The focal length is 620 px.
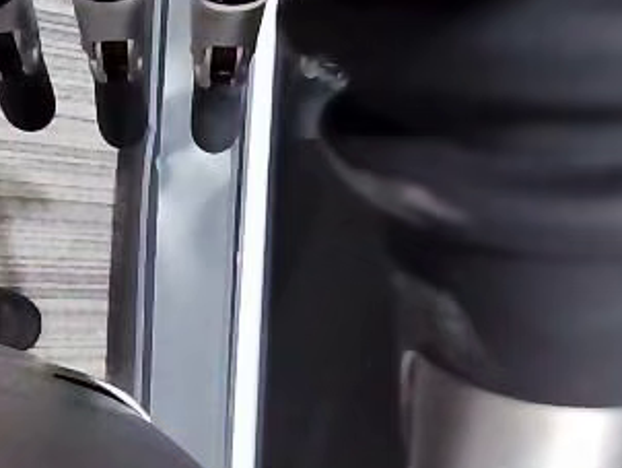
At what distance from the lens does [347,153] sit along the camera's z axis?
0.07 meters

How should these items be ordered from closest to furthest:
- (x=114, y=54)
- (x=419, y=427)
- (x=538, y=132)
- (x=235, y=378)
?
(x=538, y=132)
(x=419, y=427)
(x=114, y=54)
(x=235, y=378)

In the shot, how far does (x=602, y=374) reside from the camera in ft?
0.24

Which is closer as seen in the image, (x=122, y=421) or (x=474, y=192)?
(x=474, y=192)

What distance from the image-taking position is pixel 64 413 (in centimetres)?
9.7

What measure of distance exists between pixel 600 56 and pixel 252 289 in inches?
19.04

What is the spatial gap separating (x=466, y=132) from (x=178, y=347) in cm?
47.2

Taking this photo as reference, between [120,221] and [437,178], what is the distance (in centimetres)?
58.4

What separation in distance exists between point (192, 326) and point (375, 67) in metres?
0.47

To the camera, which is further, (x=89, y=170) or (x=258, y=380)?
(x=89, y=170)

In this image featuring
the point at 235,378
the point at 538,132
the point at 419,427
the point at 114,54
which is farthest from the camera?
the point at 235,378

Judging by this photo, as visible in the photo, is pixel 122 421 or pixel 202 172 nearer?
pixel 122 421

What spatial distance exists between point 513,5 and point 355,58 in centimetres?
1.6

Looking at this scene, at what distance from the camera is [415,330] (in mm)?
79

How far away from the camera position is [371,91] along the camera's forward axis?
2.69 inches

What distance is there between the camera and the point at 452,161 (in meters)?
0.07

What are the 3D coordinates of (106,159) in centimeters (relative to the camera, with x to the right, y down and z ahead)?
(-20.4, -7.5, 61.1)

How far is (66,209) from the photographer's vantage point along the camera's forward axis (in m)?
0.59

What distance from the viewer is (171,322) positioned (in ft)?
1.66

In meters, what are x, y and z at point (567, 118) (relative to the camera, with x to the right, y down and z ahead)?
(0.022, -0.010, 0.061)

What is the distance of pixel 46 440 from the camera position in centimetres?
8.7

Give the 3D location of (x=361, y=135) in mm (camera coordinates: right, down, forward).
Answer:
(5, -11, 71)
